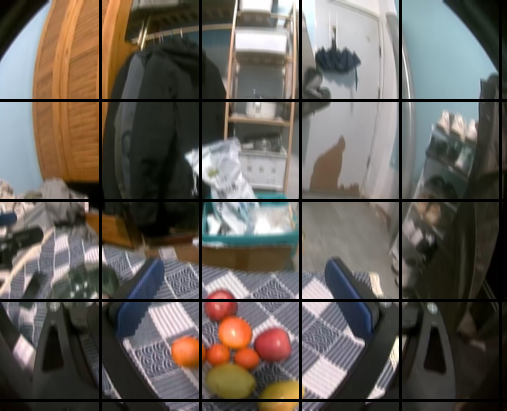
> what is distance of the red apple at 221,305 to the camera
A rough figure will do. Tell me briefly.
339 millimeters, roughly.
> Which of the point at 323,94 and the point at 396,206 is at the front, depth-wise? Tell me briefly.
Looks like the point at 323,94.
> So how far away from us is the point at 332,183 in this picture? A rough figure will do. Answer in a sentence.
It's about 1753 millimeters away.
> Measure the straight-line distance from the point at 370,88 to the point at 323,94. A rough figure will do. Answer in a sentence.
The distance is about 1094 millimeters.
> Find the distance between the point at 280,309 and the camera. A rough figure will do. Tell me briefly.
388 millimeters, roughly.
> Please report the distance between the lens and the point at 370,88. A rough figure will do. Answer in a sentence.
I'd say 1263 millimeters.
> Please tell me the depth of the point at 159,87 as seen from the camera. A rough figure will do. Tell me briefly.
Roughly 566 millimeters from the viewpoint.
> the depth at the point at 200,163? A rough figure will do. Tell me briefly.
Looks like 632 millimeters.
